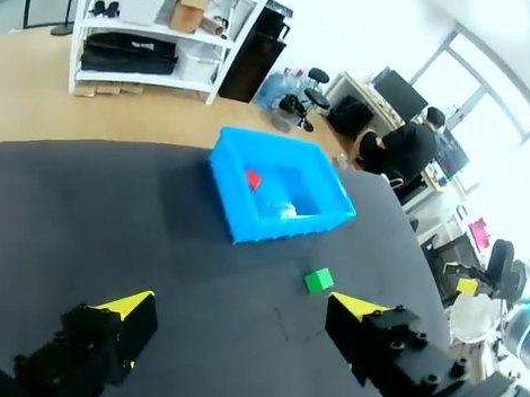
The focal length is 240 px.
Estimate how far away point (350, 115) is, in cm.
251.8
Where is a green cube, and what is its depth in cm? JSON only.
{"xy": [318, 280], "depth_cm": 33.0}
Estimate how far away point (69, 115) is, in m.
1.129
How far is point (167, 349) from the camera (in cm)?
21.2
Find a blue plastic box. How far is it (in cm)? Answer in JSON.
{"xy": [299, 199], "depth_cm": 44.7}
